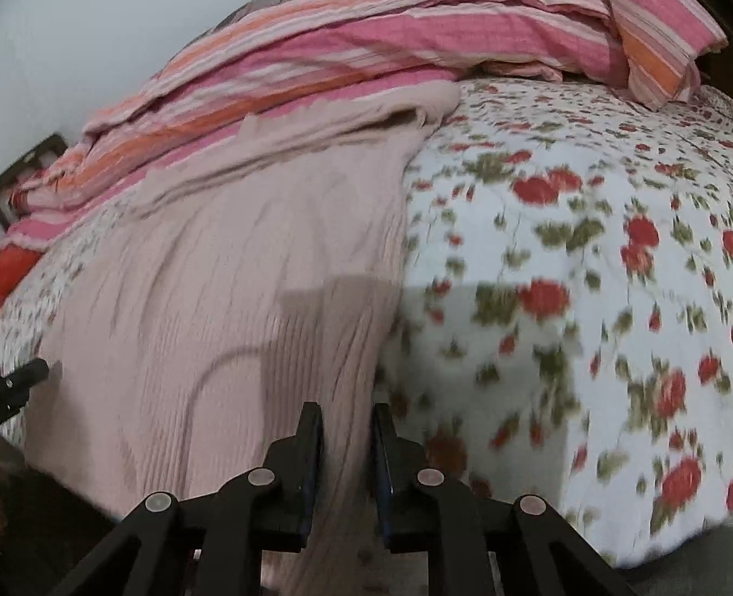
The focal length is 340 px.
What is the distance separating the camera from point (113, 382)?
0.496ft

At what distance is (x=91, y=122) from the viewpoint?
19.81 inches

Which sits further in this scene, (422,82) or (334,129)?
(422,82)

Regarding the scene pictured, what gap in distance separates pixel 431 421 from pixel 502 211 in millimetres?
97

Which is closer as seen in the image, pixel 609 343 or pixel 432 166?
pixel 609 343

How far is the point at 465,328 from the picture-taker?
0.120 m

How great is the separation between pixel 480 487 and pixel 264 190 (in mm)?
212

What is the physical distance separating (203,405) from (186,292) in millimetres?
69

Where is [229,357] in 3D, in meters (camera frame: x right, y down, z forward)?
(-0.059, 0.025, 0.136)

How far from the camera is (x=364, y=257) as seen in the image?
14.5 centimetres

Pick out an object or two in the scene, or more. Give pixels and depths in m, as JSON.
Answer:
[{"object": "pale pink ribbed sweater", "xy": [230, 284], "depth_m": 0.159}, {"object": "floral bedsheet", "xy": [583, 258], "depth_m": 0.117}]

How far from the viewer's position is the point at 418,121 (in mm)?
237

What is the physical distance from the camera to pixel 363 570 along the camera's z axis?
0.303ft

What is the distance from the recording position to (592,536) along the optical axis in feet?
0.227

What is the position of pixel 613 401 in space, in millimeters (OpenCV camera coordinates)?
(87, 33, 89)

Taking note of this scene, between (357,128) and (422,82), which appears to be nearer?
(357,128)

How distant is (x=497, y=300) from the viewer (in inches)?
4.77

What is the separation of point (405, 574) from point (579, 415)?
0.268 feet
